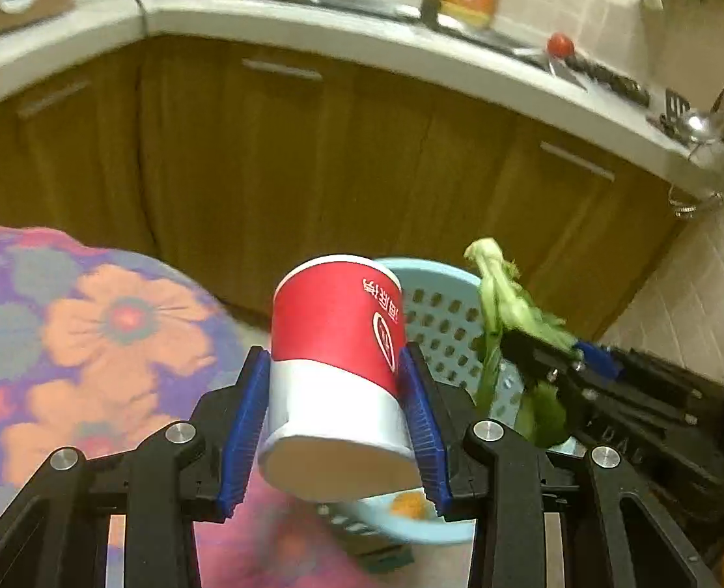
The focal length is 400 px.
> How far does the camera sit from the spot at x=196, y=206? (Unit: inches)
Around 32.4 inches.
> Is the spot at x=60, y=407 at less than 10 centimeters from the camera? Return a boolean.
False
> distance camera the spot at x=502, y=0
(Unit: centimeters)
Around 80.3 centimeters.
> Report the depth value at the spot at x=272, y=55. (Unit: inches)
Around 21.5 inches.
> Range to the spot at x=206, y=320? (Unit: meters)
Around 0.251 meters.
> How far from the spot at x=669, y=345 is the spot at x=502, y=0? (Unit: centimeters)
Around 91.2 centimeters.
